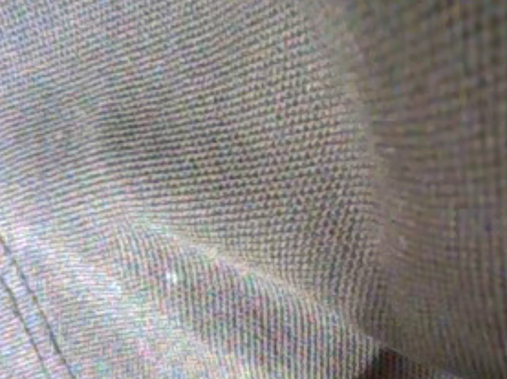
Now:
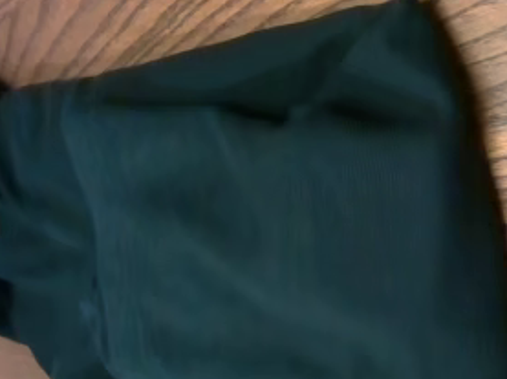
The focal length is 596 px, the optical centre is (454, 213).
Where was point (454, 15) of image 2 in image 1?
out of view
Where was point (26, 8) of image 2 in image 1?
out of view
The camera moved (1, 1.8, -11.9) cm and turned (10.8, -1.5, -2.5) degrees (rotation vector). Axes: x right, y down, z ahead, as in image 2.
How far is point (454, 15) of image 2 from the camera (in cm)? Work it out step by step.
Same point in image 1: out of view, so can't triangulate
Estimated depth: about 18.8 cm
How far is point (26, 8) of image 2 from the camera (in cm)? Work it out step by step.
Same point in image 1: out of view, so can't triangulate
Estimated depth: about 32.0 cm
